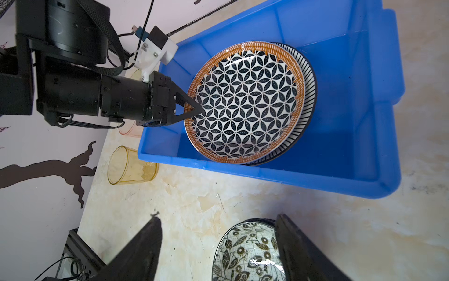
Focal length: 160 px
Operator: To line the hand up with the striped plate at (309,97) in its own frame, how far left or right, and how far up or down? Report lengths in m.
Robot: Right 0.123 m; up 0.034 m
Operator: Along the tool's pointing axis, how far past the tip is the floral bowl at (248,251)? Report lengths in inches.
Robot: 2.2 in
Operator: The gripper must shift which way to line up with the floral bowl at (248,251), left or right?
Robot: Right
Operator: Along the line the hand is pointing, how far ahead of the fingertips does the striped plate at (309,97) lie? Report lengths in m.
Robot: 0.142 m
